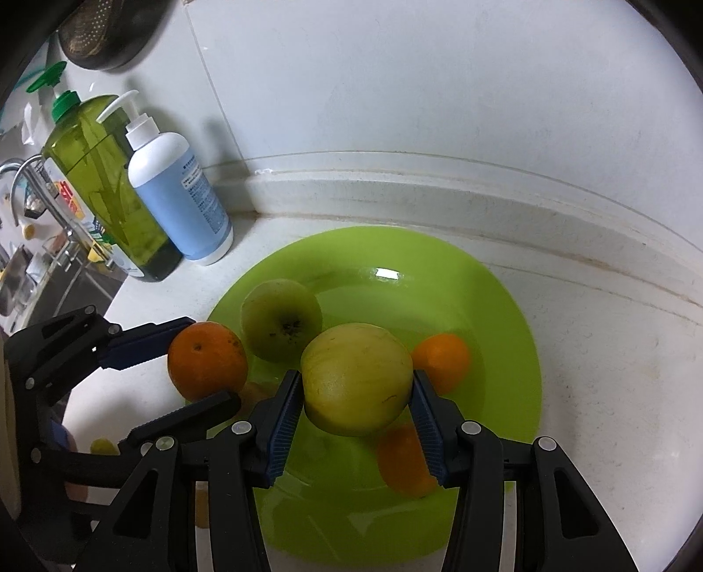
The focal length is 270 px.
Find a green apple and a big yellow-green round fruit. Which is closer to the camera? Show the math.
Green apple: at (281, 314), depth ≈ 14.0 cm
Big yellow-green round fruit: at (357, 370), depth ≈ 9.7 cm
Compare the depths: 9.7 < 14.0
Answer: big yellow-green round fruit
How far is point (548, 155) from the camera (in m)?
0.138
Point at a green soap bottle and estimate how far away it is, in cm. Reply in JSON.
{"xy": [143, 239], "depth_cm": 20.5}
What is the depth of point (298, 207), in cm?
24.9
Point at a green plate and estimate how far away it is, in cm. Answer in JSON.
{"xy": [330, 509], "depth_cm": 11.2}
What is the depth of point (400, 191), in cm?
20.2
